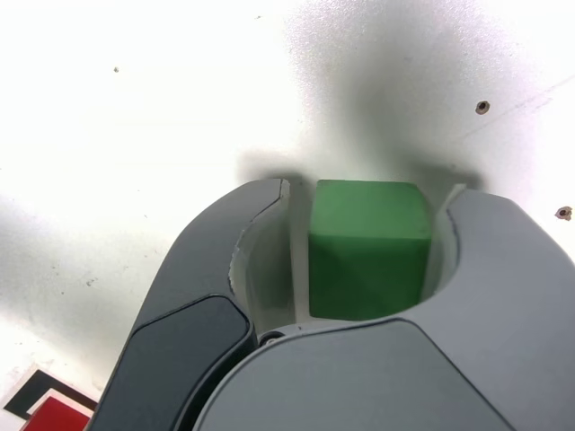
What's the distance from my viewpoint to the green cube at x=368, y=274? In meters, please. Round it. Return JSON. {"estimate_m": 0.12}
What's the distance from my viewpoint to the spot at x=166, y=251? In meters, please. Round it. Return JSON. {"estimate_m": 0.19}
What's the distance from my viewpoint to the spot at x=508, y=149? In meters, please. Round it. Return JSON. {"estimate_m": 0.13}
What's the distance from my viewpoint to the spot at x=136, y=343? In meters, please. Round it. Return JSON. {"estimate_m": 0.07}
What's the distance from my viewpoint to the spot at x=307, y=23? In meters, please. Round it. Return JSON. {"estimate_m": 0.12}
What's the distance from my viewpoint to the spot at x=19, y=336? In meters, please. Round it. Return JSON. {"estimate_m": 0.26}
